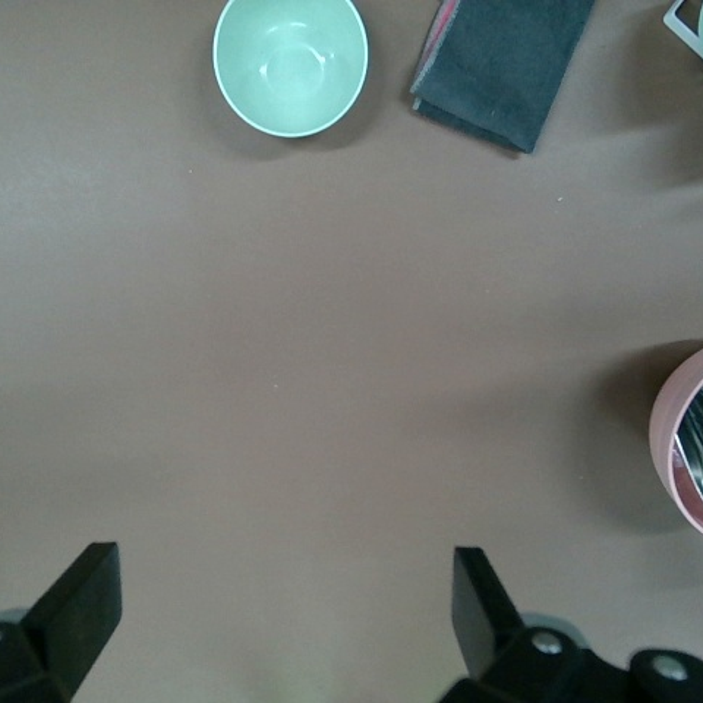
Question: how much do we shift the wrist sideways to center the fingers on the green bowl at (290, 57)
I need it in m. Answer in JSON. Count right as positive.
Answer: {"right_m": -0.018}

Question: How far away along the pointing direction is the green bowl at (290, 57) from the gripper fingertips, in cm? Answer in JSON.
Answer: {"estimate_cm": 34.6}

